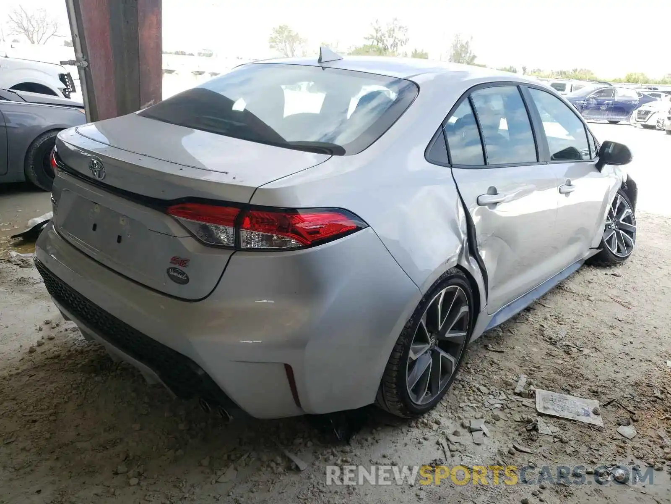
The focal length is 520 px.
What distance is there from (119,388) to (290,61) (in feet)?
5.90

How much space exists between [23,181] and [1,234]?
113cm

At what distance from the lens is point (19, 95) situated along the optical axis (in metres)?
5.14

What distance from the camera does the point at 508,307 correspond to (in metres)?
2.82

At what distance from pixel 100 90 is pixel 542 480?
4266 mm

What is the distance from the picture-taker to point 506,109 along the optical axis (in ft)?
8.70

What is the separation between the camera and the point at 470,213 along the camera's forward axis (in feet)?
7.20

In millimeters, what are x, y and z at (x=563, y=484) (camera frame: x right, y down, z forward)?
(897, 912, 2029)

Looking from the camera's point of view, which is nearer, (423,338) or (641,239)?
(423,338)

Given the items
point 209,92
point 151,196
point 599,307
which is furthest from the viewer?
point 599,307

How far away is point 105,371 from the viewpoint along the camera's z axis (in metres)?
2.47

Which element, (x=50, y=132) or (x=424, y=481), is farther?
(x=50, y=132)

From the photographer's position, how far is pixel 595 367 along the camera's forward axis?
2857 millimetres

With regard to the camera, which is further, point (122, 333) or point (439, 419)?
point (439, 419)

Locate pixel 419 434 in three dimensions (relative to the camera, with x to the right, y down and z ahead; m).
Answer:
(0.36, 0.79, 2.23)

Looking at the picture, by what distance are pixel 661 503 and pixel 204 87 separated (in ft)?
8.58

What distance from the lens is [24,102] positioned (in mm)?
5059

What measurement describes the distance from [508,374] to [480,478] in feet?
2.72

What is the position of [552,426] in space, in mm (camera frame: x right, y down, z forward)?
(989, 794, 2344)

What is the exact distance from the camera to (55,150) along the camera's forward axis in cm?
210

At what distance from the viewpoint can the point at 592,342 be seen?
312cm

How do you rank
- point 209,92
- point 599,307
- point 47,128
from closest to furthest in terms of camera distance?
point 209,92
point 599,307
point 47,128

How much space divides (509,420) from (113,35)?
4129 millimetres
